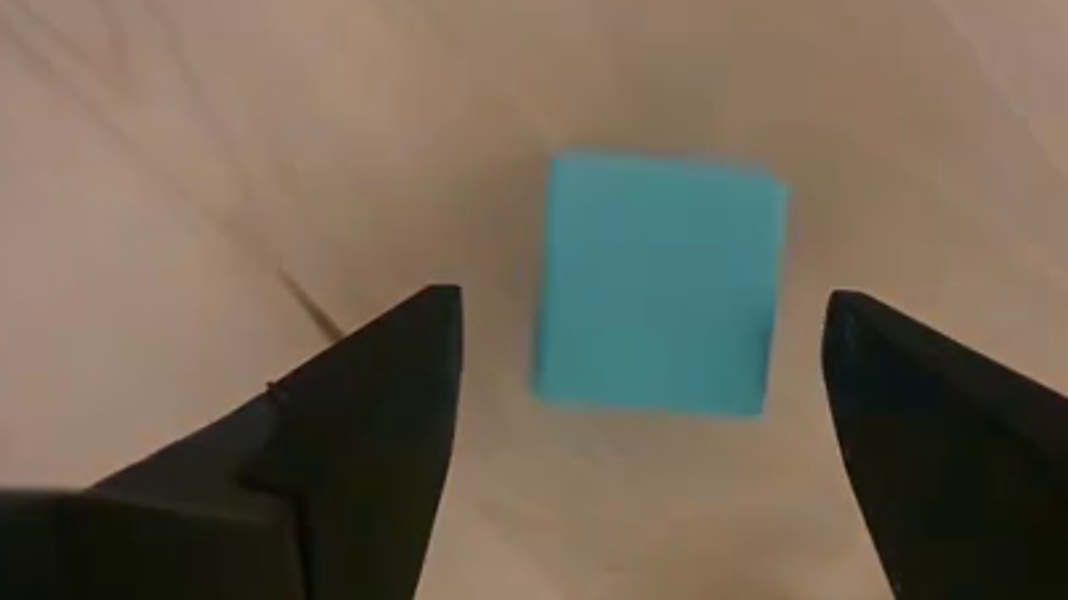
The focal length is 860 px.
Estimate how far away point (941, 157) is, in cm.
14.4
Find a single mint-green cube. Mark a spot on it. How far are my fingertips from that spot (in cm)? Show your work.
Where the fingertips would meet: pixel (648, 328), depth ≈ 11.0 cm
Single mint-green cube: pixel (657, 282), depth ≈ 11.1 cm
Forward = object depth - fingertip depth = 11.1 - 11.0 = 0.1 cm
Right of the fingertips ≈ 0.1 cm
Down from the fingertips ≈ -0.6 cm
Distance = √(forward² + right² + down²) = √(0.1² + 0.1² + (-0.6)²) = 0.6 cm
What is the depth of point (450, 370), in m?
0.097
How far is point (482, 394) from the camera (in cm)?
14.6
